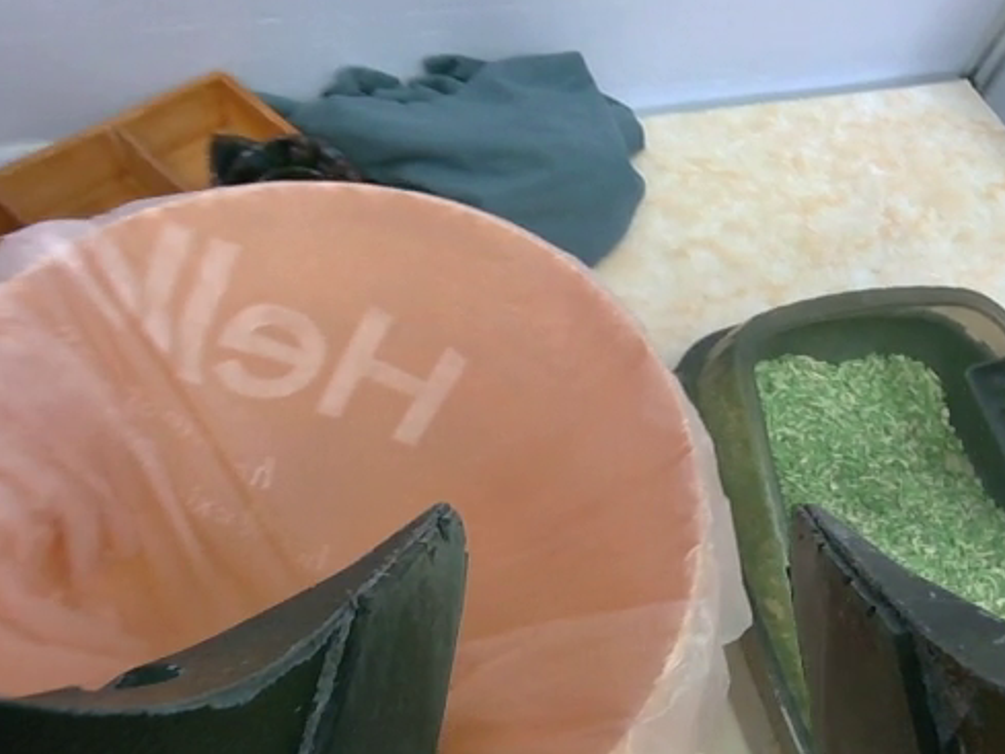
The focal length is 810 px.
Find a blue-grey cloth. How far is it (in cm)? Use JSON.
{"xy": [518, 138], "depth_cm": 56.0}
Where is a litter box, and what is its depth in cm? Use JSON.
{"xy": [948, 329], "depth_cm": 56.0}
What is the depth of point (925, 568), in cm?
50.1
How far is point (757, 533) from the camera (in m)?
0.441
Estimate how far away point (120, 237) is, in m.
0.261
